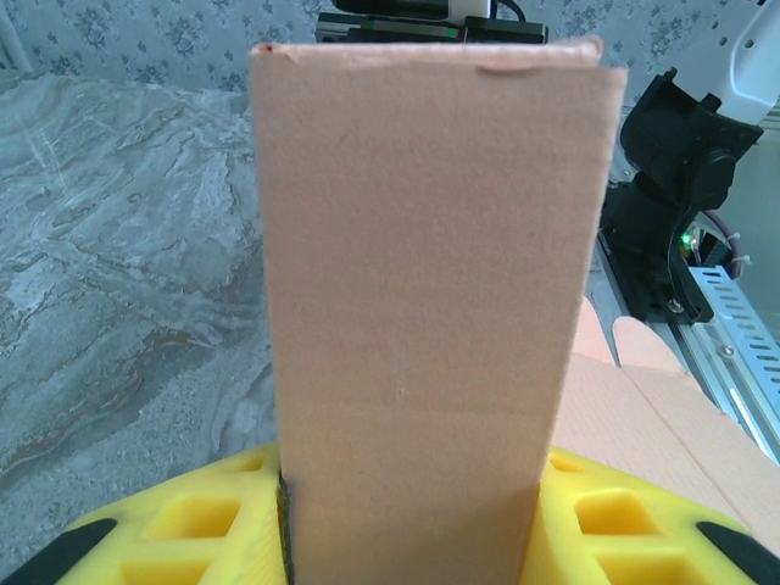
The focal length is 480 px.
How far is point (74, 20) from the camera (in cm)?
61.3
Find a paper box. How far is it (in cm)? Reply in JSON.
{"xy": [434, 173], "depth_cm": 5.5}
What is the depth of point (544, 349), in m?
0.062
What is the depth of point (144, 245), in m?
0.401
